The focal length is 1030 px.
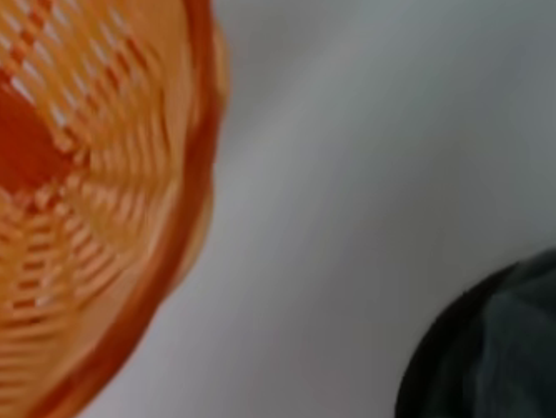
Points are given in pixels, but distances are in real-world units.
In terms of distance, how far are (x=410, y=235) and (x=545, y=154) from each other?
0.167ft

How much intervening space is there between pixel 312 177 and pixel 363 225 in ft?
0.076

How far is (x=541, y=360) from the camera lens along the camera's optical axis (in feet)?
0.969

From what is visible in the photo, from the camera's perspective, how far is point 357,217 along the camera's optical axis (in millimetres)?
337

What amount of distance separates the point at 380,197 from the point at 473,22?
0.213 ft

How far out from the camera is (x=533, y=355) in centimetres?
29.6

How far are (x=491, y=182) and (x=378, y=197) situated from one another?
0.037 metres

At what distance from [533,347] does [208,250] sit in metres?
0.110

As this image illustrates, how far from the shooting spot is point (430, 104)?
334mm

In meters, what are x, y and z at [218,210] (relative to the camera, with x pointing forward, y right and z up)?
(0.344, -0.020, 0.000)

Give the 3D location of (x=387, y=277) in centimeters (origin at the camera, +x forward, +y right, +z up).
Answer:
(33.6, 3.5, -2.2)

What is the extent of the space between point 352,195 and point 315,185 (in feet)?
0.041

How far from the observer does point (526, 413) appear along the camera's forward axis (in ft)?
0.955

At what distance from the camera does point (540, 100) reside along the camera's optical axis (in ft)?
1.080

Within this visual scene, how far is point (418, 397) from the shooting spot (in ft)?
1.051

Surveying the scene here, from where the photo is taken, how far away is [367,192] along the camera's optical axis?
337mm

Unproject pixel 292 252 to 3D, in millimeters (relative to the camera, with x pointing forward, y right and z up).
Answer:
(341, 5, -14)

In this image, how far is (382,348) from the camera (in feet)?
1.102
